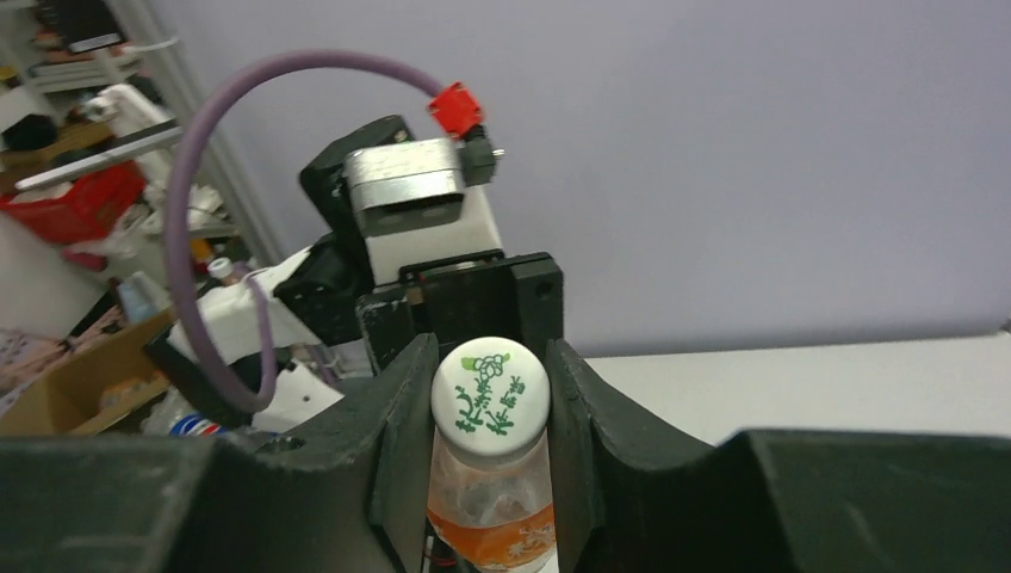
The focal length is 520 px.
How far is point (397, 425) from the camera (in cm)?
8.7
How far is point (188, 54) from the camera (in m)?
0.549
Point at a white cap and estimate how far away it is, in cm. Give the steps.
Position in the image: (489, 384)
Edges: (490, 337), (490, 466)
Apparent span = 466 − 337 = 129 px
True span ≈ 3.1 cm
Distance from the camera = focal length × true span ÷ apparent span = 520 × 3.1 ÷ 129 = 12.5 cm
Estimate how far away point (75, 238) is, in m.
2.167
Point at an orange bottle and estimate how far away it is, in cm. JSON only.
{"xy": [489, 486], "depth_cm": 15.2}
